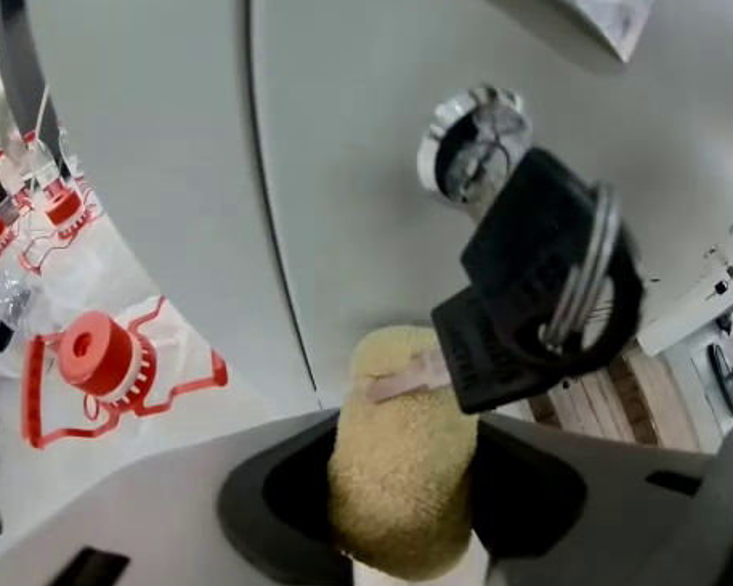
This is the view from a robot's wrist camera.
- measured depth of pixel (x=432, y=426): 6.6 cm.
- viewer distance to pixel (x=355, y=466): 6.5 cm.
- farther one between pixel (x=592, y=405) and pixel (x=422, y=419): Pixel (x=592, y=405).
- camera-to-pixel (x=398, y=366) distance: 7.5 cm.
